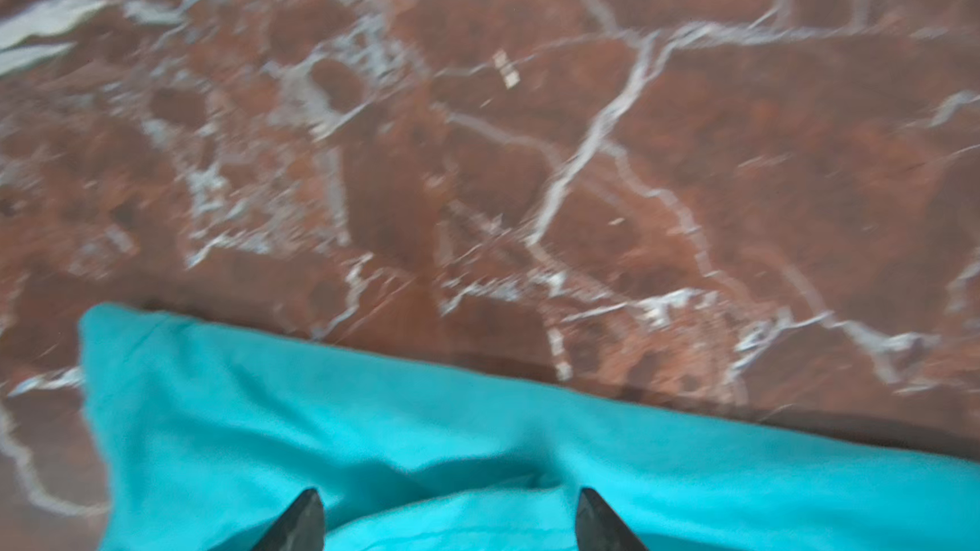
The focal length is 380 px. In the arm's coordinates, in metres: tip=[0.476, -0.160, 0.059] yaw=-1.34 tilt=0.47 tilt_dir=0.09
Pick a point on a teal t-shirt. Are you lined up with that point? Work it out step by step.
Teal t-shirt: pixel (813, 535)
Where the gripper would land: (437, 454)
Gap right in the picture ≈ 0.136 m
Gap up in the picture ≈ -0.033 m
Picture right, in the arm's axes = (cos(yaw), sin(yaw)) = (cos(-1.34), sin(-1.34)) = (0.229, -0.973)
Picture up, in the arm's axes = (-sin(yaw), cos(yaw)) = (0.973, 0.229)
Move = gap right × picture right + gap up × picture up = 0.136 × (0.229, -0.973) + (-0.033) × (0.973, 0.229) = (-0.001, -0.140) m
Target = tip + move = (0.476, -0.160) + (-0.001, -0.140) = (0.475, -0.300) m
Distance to move = √((-0.001)² + (-0.140)²) = 0.140 m
Lined up (within 0.02 m)? 0.140 ≥ 0.02, so no
